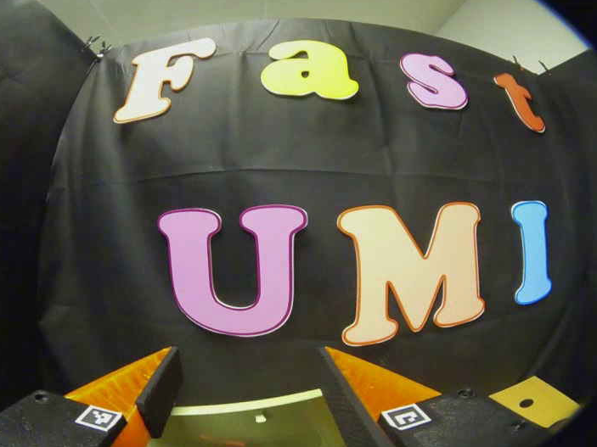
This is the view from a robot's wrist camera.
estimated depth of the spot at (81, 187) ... 50 centimetres
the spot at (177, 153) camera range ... 53 centimetres
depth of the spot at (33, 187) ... 40 centimetres
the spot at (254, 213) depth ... 50 centimetres
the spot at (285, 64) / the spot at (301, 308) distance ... 63 centimetres
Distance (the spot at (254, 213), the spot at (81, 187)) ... 45 centimetres
